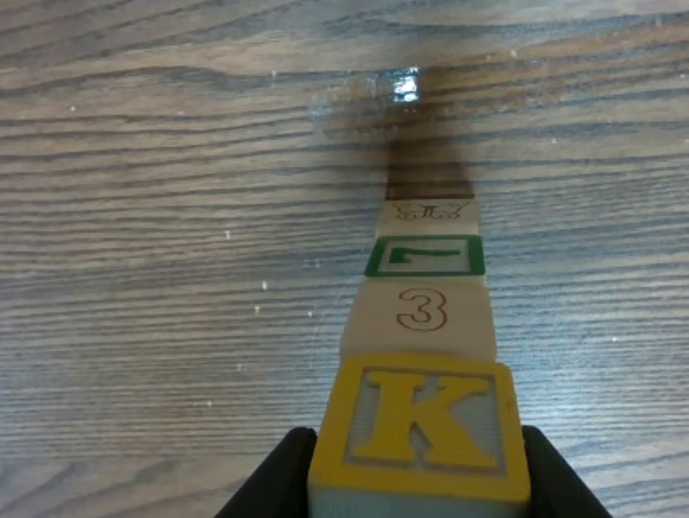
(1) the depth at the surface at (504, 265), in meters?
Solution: ~0.187 meters
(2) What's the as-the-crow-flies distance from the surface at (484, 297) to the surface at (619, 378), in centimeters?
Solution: ~11.3 centimeters
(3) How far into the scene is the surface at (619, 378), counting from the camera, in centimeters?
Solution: ~19.5 centimeters
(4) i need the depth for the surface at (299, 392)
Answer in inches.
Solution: ~8.8 inches
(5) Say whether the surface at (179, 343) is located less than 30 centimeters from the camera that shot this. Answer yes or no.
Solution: yes
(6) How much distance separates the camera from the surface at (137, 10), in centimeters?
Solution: ~17.7 centimeters
